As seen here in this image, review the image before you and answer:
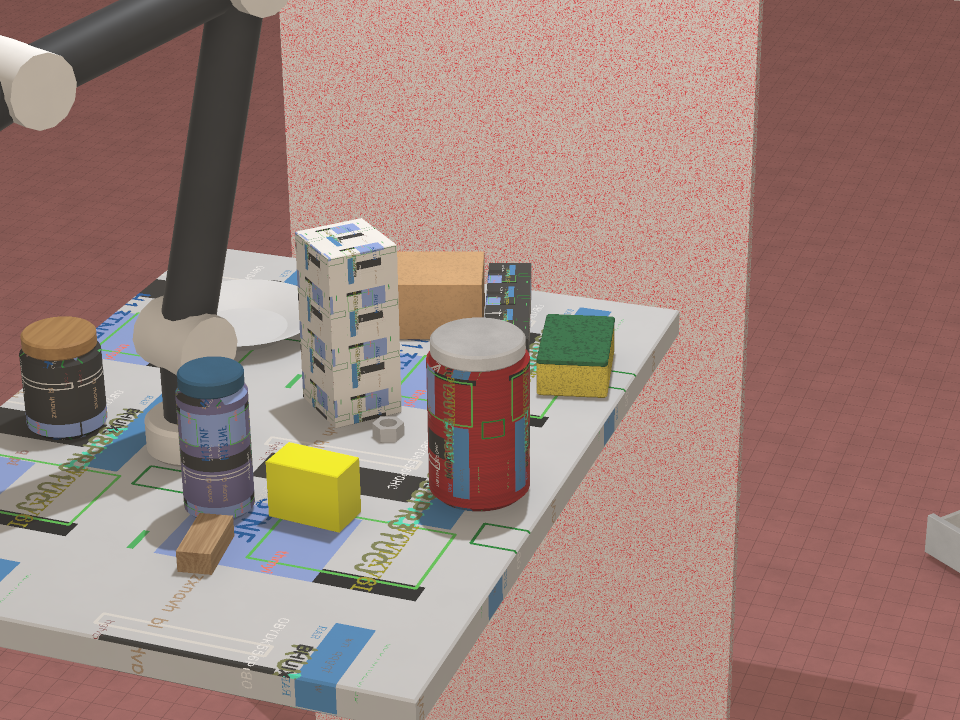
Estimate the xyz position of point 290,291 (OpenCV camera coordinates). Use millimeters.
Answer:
(-198, -72, 2299)

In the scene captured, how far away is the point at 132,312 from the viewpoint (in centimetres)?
229.8

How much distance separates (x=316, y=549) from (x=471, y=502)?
14.3 centimetres

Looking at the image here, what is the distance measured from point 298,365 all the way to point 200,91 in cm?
36.8

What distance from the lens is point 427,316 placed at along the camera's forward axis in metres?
2.218

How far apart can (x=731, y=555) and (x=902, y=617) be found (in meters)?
0.790

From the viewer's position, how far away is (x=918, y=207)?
16.160ft

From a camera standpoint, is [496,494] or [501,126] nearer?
[496,494]

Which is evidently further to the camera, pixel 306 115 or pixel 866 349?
pixel 866 349

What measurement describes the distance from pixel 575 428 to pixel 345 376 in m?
0.220

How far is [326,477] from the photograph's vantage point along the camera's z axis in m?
1.862

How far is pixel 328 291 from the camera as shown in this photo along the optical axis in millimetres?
1996

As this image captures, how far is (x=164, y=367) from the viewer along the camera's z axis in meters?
1.968

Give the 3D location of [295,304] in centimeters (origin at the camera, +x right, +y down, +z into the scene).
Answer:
(-19.1, -5.8, 228.1)

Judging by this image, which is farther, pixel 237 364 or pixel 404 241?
pixel 404 241

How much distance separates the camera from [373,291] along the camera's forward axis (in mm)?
2017

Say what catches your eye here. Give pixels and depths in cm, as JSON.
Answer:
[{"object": "sponge", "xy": [575, 355], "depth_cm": 210.1}, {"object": "jar", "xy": [214, 437], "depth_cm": 185.7}]

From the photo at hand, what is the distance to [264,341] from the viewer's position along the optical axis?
7.285 ft
